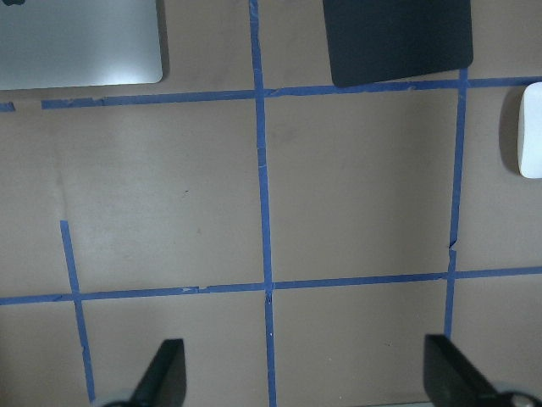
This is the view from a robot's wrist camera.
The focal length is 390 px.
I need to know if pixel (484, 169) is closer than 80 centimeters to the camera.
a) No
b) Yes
b
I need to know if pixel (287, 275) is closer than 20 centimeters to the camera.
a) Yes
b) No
b
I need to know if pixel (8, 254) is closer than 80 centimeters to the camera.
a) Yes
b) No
a
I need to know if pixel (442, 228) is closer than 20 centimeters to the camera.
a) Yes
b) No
b
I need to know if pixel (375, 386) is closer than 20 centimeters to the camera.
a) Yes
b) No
b
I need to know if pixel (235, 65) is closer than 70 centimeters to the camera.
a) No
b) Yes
b
